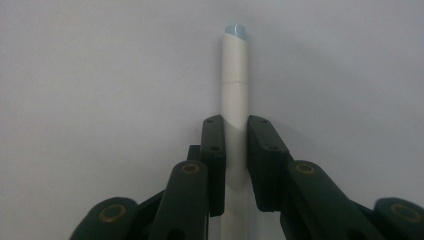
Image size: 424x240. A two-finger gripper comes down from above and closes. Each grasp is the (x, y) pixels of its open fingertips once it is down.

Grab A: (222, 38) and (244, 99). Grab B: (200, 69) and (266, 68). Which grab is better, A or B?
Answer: B

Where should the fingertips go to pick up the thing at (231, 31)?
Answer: [[198, 69], [267, 71]]

